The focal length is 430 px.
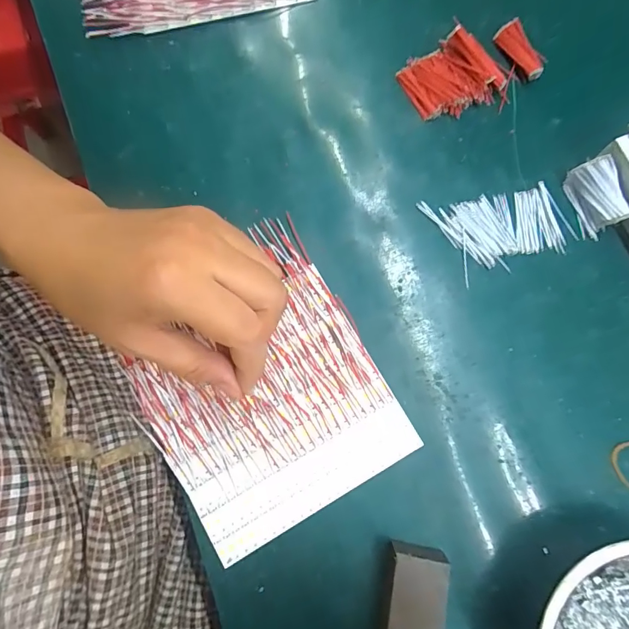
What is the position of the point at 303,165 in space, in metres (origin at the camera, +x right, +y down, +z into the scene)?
(-0.008, -0.109, 0.313)

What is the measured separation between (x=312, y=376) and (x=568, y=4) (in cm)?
35.7

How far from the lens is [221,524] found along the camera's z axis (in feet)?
0.863

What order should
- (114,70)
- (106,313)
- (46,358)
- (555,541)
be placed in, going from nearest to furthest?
(106,313)
(555,541)
(46,358)
(114,70)

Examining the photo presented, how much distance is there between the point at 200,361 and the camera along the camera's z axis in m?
0.212

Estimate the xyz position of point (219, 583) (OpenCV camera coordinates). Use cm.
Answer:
(-5.7, 16.3, 25.8)

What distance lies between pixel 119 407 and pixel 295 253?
177 millimetres

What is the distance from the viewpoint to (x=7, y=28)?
64.2 cm

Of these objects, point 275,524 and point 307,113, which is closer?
point 275,524

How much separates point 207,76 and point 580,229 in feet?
0.969

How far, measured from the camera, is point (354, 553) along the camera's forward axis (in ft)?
0.863

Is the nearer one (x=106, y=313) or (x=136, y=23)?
(x=106, y=313)

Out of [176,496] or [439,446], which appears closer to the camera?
[439,446]

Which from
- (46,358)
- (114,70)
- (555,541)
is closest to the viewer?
(555,541)

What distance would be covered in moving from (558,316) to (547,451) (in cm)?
8.9

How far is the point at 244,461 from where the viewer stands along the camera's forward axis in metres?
0.270

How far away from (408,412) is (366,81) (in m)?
0.248

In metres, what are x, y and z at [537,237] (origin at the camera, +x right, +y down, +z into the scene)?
(0.156, -0.054, 0.298)

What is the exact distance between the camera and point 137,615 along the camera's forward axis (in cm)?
29.7

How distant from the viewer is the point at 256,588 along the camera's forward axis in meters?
0.257

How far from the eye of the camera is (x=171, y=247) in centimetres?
18.2

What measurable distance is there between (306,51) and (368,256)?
0.173 meters

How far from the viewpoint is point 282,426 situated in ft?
0.899
